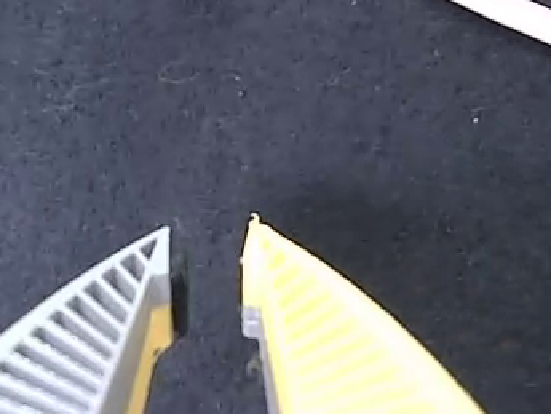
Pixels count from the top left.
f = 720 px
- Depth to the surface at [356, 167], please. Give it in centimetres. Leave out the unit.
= 13.7
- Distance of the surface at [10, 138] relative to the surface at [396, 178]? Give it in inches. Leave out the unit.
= 3.0
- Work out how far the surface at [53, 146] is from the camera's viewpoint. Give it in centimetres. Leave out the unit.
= 14.2
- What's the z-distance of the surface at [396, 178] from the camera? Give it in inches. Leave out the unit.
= 5.4
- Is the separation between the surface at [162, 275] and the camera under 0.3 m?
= yes
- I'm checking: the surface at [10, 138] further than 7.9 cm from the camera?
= yes
